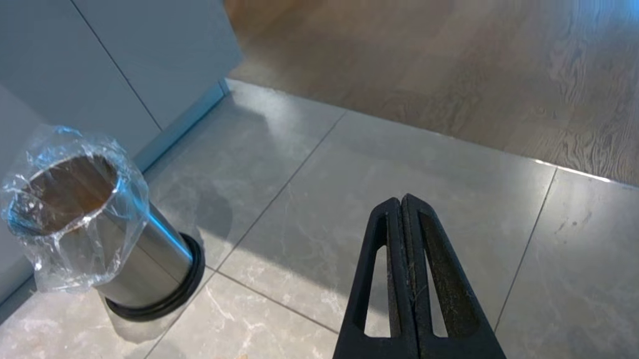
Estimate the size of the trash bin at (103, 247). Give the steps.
Actual size ≈ 38.4 cm
Endpoints: (26, 151), (158, 316)
Apparent size = √((158 - 26)² + (316 - 151)²) = 211 px
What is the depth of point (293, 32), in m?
1.420
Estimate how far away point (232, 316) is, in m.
0.820
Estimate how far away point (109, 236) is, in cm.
66.0
